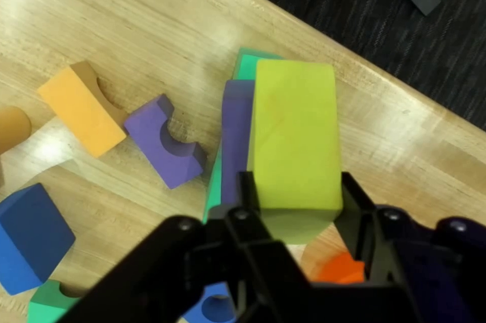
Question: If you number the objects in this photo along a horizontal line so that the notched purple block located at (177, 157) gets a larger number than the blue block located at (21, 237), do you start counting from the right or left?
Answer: left

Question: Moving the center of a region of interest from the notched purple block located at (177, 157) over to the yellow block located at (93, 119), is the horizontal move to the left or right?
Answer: left

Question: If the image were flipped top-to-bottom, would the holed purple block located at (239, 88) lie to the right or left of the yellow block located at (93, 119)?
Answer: right

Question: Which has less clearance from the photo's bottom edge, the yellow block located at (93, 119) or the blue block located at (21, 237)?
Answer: the blue block

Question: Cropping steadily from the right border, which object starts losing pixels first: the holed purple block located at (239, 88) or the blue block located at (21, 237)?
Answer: the holed purple block

